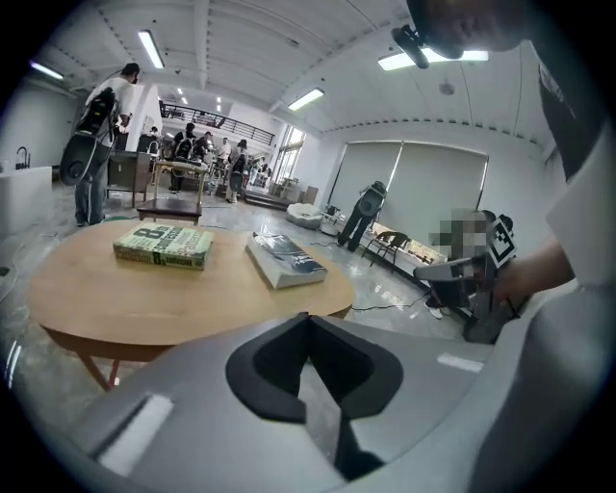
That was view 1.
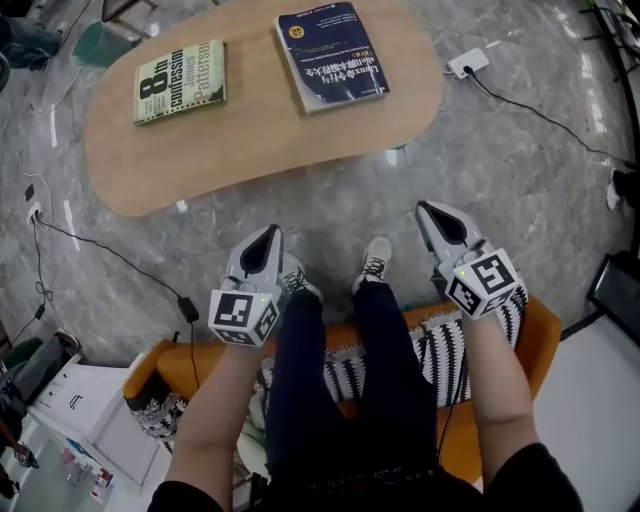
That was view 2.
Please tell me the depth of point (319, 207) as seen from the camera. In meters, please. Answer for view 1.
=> 4.28 m
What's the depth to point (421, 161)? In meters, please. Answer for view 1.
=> 2.25 m
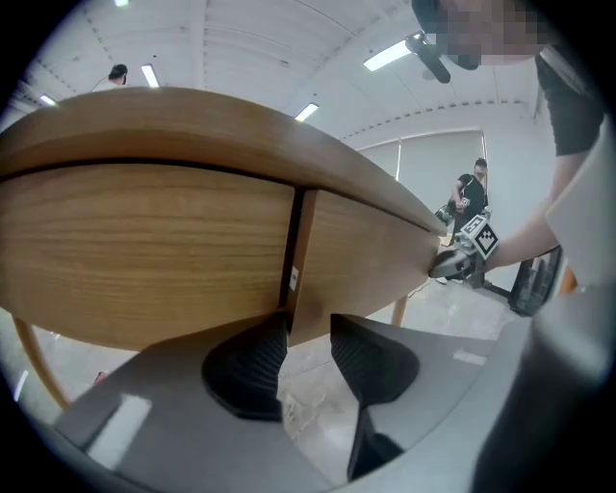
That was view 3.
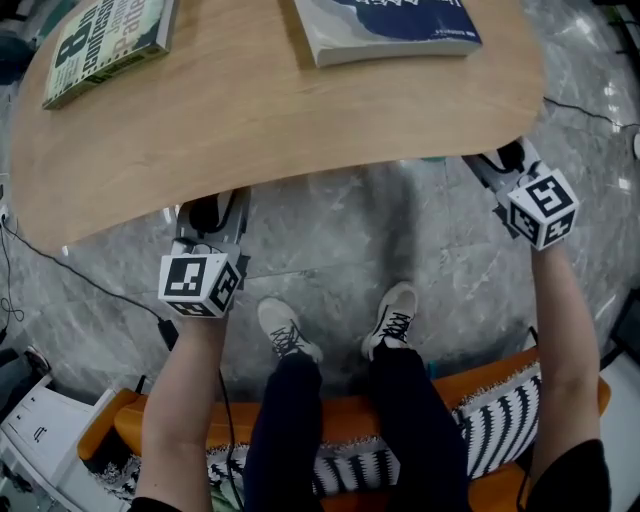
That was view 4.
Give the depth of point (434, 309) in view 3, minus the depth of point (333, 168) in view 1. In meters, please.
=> -3.18 m
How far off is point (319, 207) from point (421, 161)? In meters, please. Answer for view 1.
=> 2.85 m
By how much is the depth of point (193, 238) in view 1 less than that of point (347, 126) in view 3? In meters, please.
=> 2.72 m
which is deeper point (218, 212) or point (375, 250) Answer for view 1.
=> Point (375, 250)
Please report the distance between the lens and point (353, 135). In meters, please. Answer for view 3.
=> 3.44 m
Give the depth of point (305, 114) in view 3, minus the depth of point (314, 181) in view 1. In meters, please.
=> -2.12 m
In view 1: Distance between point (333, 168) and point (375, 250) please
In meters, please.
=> 2.65 m
